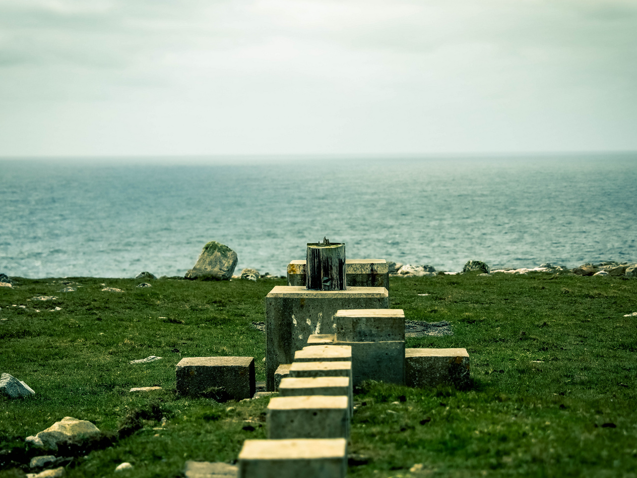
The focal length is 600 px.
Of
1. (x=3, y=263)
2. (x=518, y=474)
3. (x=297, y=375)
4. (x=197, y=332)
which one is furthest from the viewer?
(x=3, y=263)

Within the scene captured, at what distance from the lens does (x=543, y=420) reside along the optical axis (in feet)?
25.7

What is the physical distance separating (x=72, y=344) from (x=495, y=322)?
12376mm

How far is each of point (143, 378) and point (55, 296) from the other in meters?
12.9

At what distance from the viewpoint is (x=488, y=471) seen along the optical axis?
6.16 metres

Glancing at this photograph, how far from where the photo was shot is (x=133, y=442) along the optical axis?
27.0 ft

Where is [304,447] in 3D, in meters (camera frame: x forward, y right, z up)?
(5.50, -0.13, -1.92)

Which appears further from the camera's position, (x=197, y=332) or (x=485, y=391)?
(x=197, y=332)

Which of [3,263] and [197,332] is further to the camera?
[3,263]

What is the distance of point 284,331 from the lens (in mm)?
12328

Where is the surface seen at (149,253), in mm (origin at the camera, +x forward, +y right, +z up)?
(63304, -17784, -1530)

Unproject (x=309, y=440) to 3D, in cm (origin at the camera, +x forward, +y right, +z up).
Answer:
(577, -9, -194)

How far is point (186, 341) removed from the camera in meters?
17.3

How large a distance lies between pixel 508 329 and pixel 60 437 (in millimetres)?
12460

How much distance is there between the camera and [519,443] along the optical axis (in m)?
6.84

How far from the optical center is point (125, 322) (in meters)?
19.6

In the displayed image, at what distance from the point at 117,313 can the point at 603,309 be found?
16.6m

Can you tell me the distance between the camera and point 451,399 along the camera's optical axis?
9.01m

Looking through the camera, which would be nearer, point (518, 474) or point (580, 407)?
point (518, 474)

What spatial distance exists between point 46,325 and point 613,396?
16298mm

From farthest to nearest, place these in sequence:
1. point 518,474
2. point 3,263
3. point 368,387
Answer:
point 3,263 > point 368,387 > point 518,474

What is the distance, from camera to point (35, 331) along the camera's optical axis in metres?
18.3

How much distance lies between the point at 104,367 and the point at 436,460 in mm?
10393
